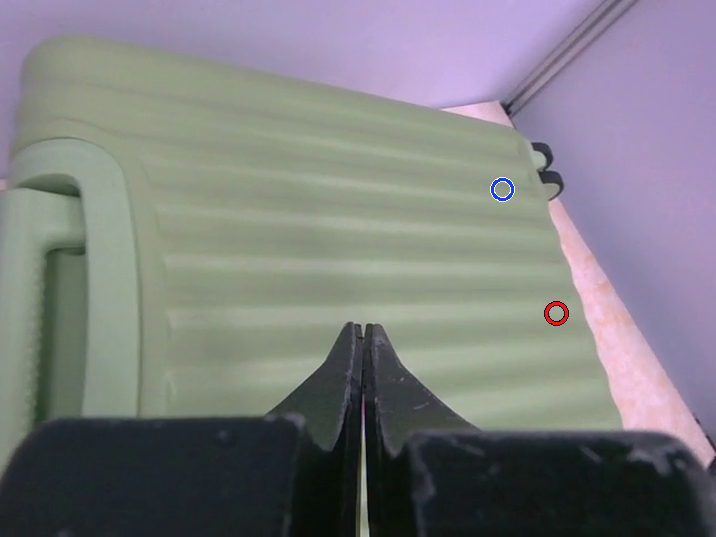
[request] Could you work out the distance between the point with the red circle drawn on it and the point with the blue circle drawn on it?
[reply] 10.8 centimeters
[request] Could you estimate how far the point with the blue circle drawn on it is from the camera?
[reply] 39.2 centimeters
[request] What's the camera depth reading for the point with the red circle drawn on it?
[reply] 36.6 centimeters
